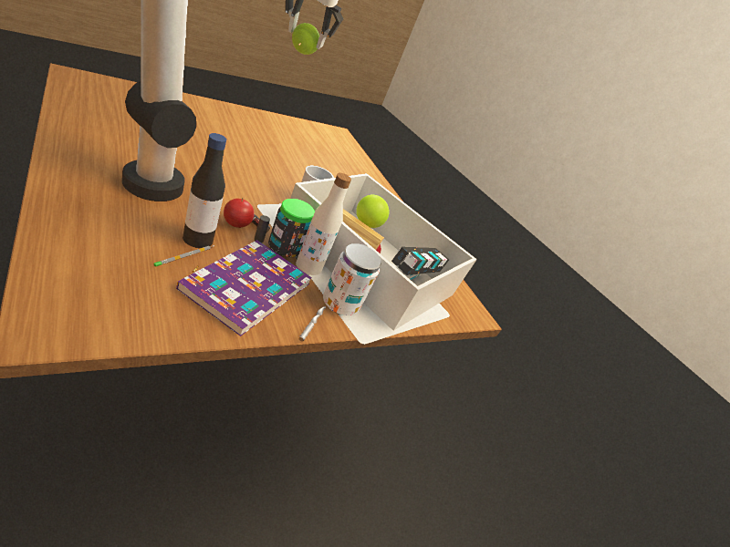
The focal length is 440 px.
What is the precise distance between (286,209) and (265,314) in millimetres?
236

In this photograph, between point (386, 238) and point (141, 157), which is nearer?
point (141, 157)

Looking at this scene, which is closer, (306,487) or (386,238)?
(386,238)

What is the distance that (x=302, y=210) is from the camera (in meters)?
0.935

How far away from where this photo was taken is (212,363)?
1.640 metres

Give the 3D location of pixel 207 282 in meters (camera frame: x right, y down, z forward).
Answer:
(-0.287, 0.016, 0.799)

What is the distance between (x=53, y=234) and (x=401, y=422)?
1385 millimetres

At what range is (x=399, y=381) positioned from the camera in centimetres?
192.9

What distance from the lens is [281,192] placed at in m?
1.180

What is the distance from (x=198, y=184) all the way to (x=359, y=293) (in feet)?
1.190

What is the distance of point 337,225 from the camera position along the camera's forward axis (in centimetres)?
89.0

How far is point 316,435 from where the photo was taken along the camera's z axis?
1.576 m

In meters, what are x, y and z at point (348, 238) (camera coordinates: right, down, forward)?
(-0.036, -0.075, 0.934)

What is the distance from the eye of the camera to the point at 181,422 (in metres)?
1.427

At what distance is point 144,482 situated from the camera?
4.118ft

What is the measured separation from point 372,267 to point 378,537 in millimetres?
1012

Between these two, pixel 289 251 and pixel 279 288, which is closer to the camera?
pixel 279 288

